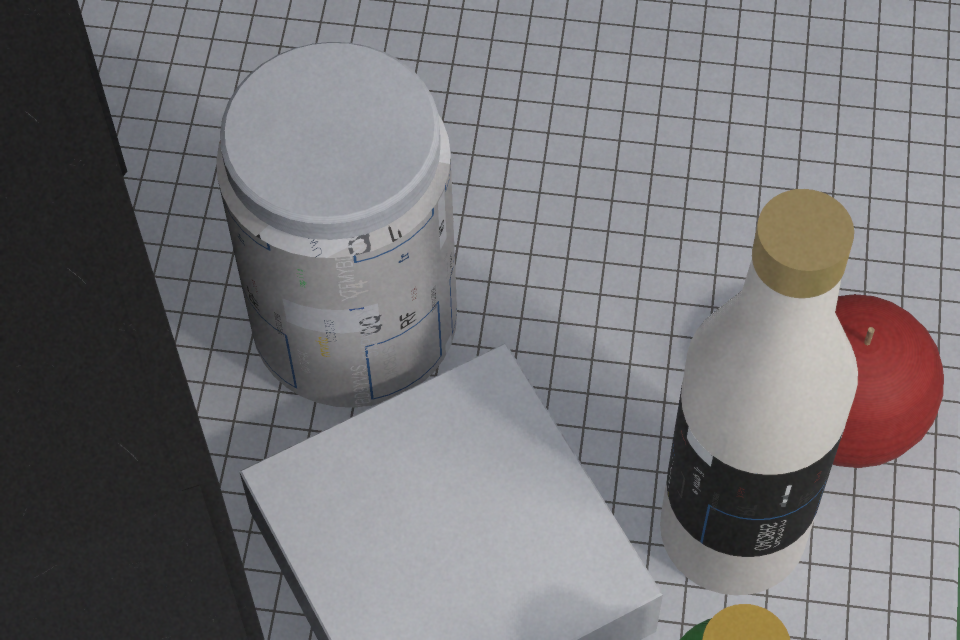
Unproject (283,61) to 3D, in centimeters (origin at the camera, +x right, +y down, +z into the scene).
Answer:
(-7.4, -9.7, 77.2)

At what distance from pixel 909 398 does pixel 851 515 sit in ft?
0.209

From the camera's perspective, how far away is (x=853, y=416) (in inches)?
31.56

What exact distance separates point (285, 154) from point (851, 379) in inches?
8.66

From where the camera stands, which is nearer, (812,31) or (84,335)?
(84,335)

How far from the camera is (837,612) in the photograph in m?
0.819

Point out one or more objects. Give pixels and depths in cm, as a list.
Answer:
- bottle (763, 405): 69.1 cm
- jar (341, 221): 73.9 cm

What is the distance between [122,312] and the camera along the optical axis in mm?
563

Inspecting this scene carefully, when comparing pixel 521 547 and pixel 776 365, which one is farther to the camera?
pixel 521 547

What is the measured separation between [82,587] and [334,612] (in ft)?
0.753

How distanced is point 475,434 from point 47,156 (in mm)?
272

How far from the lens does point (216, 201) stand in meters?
0.918

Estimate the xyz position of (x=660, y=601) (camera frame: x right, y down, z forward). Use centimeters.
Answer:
(6.9, 10.8, 78.6)

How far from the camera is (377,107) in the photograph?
2.498ft

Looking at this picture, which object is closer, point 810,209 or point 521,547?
point 810,209

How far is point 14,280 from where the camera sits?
569mm

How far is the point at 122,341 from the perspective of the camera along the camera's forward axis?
0.559m

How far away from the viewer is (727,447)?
714mm
